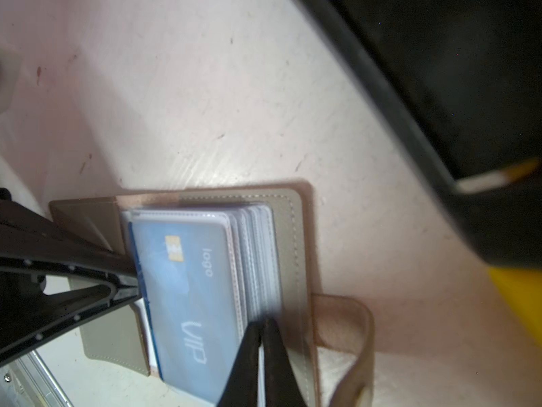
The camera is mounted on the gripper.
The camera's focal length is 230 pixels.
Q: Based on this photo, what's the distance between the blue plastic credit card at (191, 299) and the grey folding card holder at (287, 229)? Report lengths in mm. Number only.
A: 56
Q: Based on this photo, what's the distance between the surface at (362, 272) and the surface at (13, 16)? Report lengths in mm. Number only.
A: 218
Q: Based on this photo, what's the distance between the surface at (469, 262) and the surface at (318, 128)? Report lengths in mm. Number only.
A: 59
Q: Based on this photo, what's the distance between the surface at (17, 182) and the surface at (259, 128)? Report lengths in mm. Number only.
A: 196
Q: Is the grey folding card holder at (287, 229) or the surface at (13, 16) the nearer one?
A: grey folding card holder at (287, 229)
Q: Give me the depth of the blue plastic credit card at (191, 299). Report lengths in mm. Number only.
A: 104
